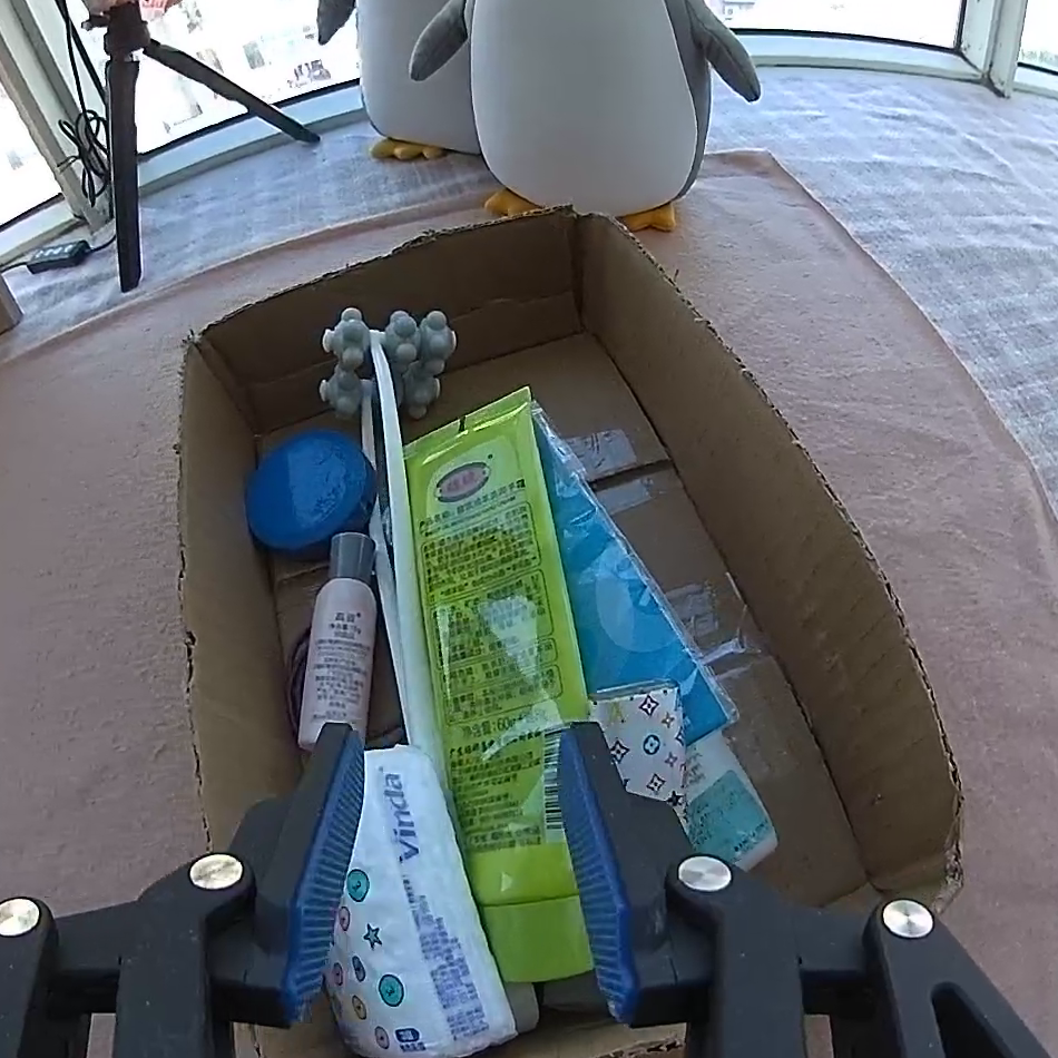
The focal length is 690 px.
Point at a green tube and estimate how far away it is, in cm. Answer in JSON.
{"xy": [495, 618], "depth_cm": 17.4}
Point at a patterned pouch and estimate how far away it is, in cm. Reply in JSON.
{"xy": [645, 741], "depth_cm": 14.8}
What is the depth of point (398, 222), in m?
0.368
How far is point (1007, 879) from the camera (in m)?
0.151
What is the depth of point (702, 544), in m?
0.229
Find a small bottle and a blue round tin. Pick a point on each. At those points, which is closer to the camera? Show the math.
Small bottle: pixel (339, 652), depth: about 20.8 cm
Blue round tin: pixel (307, 492), depth: about 24.2 cm
Comparison: 20.8 < 24.2
Closer: small bottle
